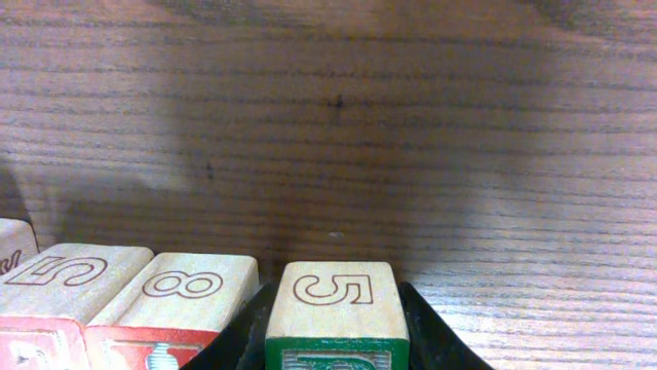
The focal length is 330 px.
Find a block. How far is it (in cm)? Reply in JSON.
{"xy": [336, 329], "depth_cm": 7.0}
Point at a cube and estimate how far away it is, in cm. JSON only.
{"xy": [67, 282], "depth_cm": 7.9}
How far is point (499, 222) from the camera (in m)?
0.091
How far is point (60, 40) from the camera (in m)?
0.080
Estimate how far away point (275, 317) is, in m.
0.074
